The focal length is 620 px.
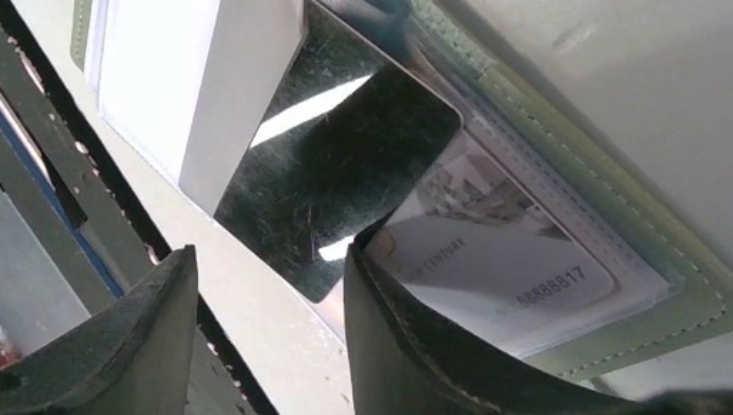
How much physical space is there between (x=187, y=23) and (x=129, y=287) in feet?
0.580

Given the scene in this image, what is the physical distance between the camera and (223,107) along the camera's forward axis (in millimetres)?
149

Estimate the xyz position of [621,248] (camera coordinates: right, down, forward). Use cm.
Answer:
(4.2, 0.7, 10.9)

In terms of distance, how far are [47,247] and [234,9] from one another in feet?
0.817

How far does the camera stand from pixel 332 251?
15.3 cm

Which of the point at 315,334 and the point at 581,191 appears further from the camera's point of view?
the point at 315,334

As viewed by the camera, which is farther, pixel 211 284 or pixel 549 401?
pixel 211 284

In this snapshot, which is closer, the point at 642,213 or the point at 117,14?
the point at 642,213

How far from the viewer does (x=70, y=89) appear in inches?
8.36

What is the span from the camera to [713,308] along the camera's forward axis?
11.0 centimetres

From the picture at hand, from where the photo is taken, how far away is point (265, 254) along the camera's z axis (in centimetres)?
17.2

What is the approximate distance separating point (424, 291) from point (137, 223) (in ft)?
0.474

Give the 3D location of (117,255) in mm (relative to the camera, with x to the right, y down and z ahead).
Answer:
(-113, 22, 268)

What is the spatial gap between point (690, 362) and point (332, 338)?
10.3 cm

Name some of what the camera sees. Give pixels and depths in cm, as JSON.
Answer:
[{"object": "whitish card", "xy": [508, 263], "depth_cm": 12.3}]

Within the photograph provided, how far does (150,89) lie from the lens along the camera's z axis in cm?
16.7

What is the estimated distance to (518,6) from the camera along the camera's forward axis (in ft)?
0.337

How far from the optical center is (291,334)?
0.214m
